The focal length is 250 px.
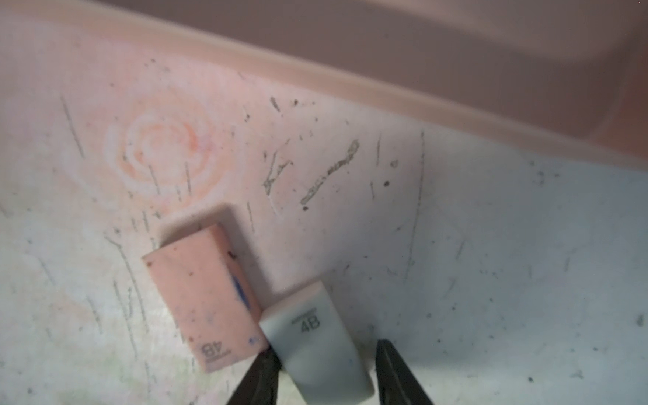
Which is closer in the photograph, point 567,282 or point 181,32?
point 181,32

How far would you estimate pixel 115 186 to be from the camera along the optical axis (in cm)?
8.4

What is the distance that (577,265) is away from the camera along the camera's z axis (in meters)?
0.098

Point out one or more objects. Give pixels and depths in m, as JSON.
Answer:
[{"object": "white eraser", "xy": [312, 336], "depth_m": 0.086}, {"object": "pink eraser", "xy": [206, 299], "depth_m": 0.082}]

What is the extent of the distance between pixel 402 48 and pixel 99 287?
13.1 centimetres

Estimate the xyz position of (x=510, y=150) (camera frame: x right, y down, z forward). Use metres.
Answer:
(0.066, -0.017, 0.090)

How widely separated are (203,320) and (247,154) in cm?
5.5

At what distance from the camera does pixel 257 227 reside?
0.089 m

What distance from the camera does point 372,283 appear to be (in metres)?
0.094

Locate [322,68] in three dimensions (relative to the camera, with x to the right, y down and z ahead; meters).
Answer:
(0.000, -0.041, 0.082)

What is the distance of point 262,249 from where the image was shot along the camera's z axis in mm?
90

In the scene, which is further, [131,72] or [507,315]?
[507,315]

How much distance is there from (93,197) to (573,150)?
17.0 centimetres

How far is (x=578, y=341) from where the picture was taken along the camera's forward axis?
0.103 m

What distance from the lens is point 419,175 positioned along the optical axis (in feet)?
0.293

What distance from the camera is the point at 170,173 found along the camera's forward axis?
0.084 m

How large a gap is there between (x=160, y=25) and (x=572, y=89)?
0.138 meters

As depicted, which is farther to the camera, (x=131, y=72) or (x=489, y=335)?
(x=489, y=335)
